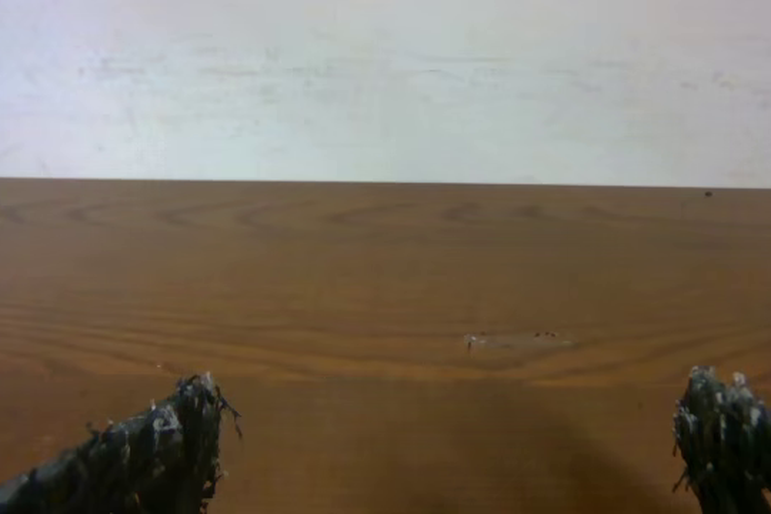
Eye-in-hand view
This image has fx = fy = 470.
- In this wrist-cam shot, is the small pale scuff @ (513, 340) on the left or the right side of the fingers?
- Confirmed: right.
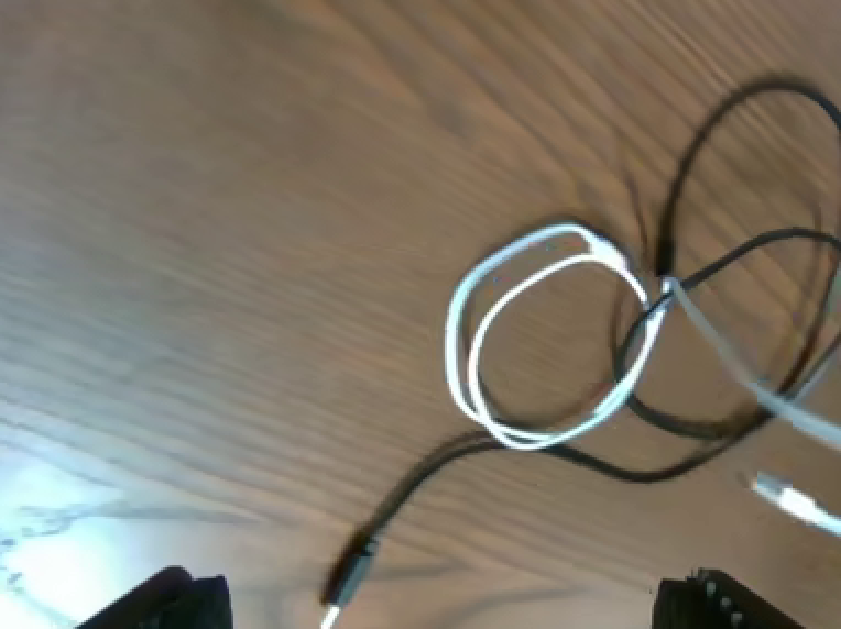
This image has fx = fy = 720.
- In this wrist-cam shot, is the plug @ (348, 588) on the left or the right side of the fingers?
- Confirmed: left.
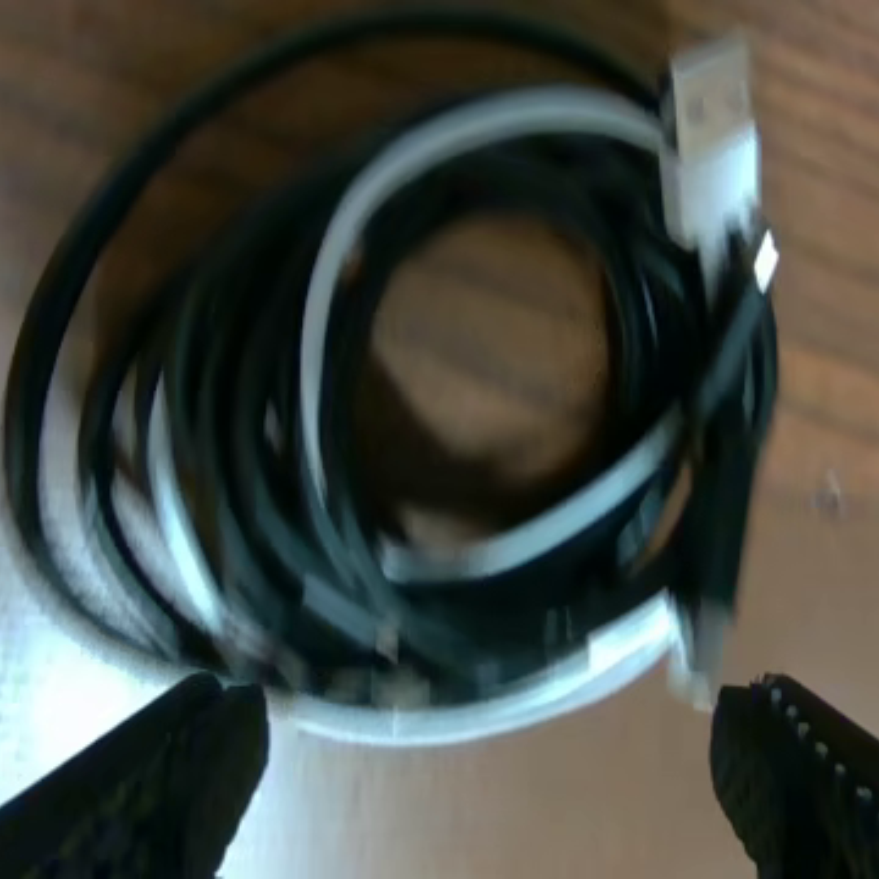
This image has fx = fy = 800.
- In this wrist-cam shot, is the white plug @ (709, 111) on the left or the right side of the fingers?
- Confirmed: right.
